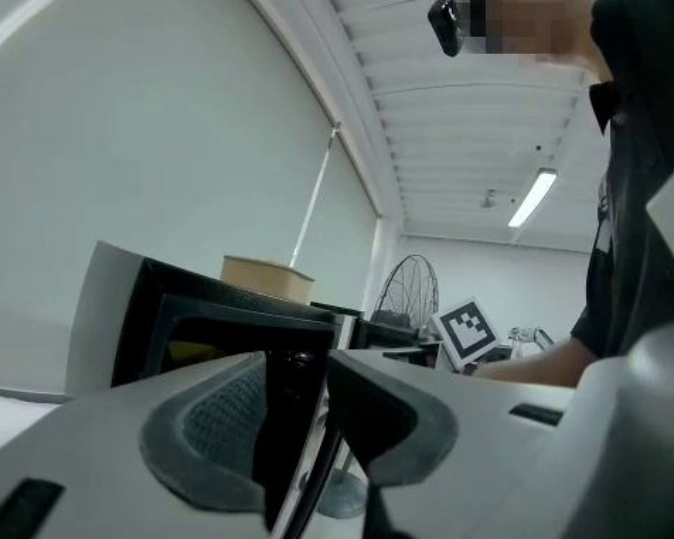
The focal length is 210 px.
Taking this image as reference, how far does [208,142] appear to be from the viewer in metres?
0.718

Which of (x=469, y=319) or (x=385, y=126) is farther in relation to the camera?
(x=385, y=126)

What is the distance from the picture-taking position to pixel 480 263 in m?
3.748

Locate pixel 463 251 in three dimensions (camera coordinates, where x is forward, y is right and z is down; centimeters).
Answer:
(388.8, 241.7, -30.9)

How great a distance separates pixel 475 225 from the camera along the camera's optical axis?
3.604m

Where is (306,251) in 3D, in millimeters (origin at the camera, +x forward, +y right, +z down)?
(1578, -225, -136)

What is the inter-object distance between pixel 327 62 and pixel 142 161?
1443 millimetres

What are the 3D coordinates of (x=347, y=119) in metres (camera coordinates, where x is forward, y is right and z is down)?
(1.636, 0.135, -1.311)

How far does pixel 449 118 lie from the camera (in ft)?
5.617

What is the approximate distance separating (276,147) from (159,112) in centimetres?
69.9

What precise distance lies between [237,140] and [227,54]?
0.469 meters

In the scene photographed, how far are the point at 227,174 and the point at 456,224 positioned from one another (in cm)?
396.7

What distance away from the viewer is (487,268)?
3690mm

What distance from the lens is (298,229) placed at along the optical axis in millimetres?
1440

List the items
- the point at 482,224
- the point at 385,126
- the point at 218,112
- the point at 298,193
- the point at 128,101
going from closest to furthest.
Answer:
the point at 128,101, the point at 218,112, the point at 298,193, the point at 385,126, the point at 482,224

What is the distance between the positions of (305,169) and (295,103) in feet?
1.519

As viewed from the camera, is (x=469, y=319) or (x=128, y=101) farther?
(x=128, y=101)

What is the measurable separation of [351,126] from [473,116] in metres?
1.192

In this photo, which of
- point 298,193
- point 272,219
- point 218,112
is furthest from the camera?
point 298,193

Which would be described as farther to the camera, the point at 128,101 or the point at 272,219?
the point at 272,219

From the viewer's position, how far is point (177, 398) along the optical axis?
0.059 m

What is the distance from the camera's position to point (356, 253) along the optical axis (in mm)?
2562

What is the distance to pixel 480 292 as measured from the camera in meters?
3.642
